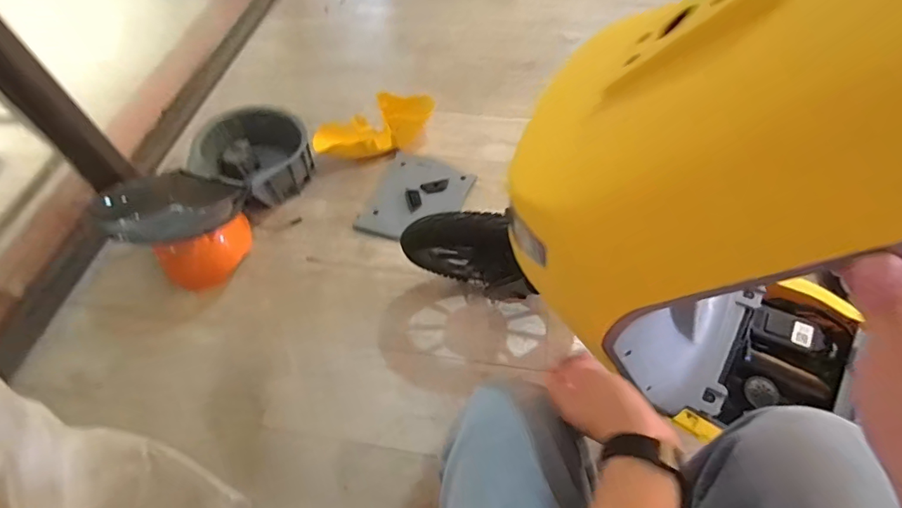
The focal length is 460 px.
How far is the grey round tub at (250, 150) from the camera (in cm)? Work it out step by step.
Edge pixels: (201, 128), (310, 179)
Real span ≈ 33.0 cm
Span in the image = √((310 - 201)² + (179 - 128)²) = 120 px
Depth = focal length · real span / span in the image = 460 · 33.0 / 120 = 126.5 cm
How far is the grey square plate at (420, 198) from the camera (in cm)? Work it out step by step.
Edge pixels: (436, 159), (394, 240)
Real span ≈ 24.3 cm
Span in the image = √((436 - 394)² + (240 - 159)²) = 91 px
Depth = focal length · real span / span in the image = 460 · 24.3 / 91 = 122.8 cm
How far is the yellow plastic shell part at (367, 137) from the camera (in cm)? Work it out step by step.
Edge pixels: (312, 143), (434, 108)
Real span ≈ 36.1 cm
Span in the image = √((434 - 312)² + (143 - 108)²) = 127 px
Depth = focal length · real span / span in the image = 460 · 36.1 / 127 = 130.8 cm
